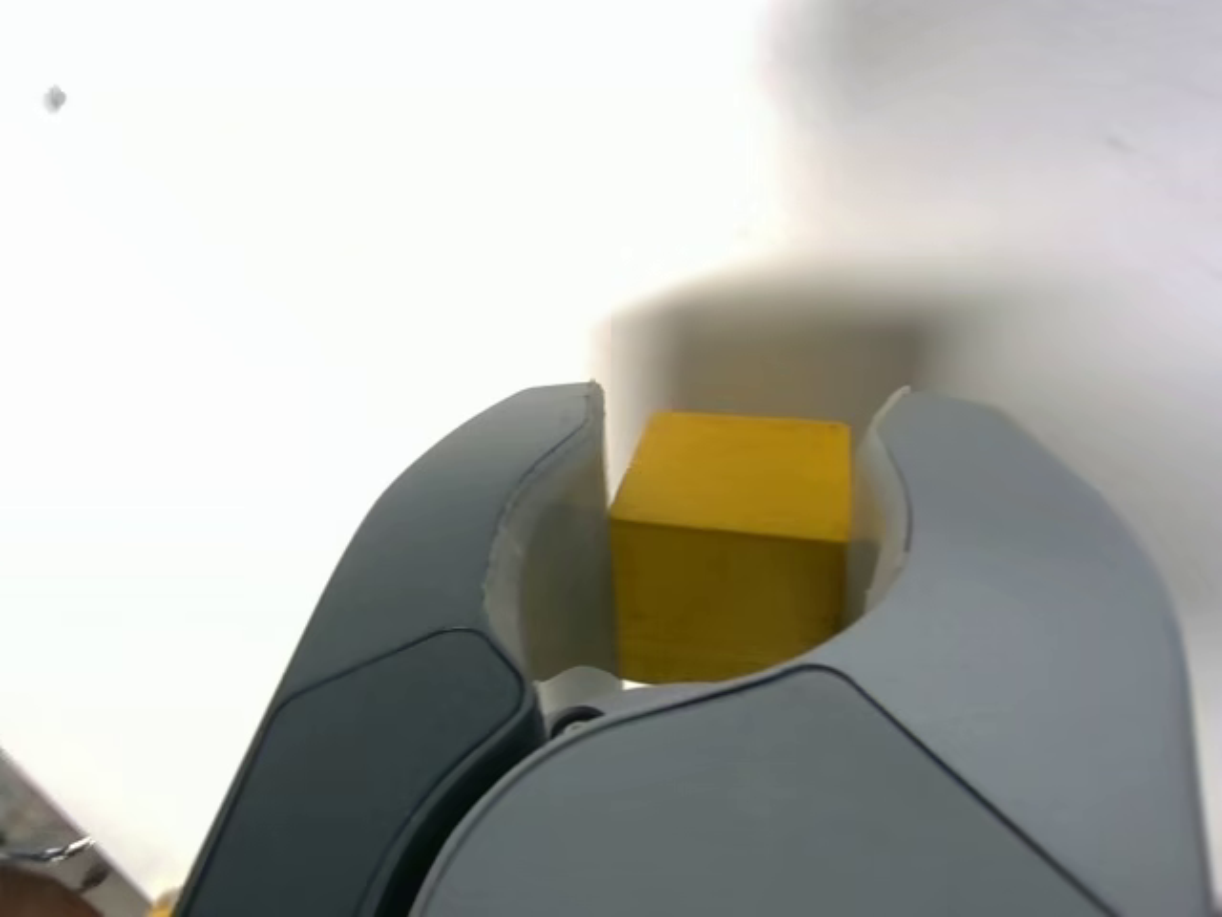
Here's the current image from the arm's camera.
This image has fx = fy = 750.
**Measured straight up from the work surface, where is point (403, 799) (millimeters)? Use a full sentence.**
Measured up from the work surface, point (403, 799) is at 131 mm.

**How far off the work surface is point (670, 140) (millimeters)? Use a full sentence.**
Relative to the work surface, the height of point (670, 140) is 0 mm.

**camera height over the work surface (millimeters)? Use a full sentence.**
The camera is 163 mm above the work surface.

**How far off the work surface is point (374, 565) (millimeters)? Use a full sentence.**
Point (374, 565) is 105 mm above the work surface.

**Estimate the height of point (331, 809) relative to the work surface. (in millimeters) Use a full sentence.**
Measured up from the work surface, point (331, 809) is at 133 mm.

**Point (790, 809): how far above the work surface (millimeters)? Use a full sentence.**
Point (790, 809) is 130 mm above the work surface.

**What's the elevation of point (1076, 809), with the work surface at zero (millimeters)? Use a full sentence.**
Measured up from the work surface, point (1076, 809) is at 127 mm.

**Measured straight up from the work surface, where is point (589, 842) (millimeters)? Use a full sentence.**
Relative to the work surface, the height of point (589, 842) is 134 mm.

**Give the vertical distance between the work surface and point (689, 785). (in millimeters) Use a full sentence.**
Point (689, 785) is 129 mm above the work surface.

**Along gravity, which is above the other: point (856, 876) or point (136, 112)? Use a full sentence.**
The one that's higher is point (856, 876).

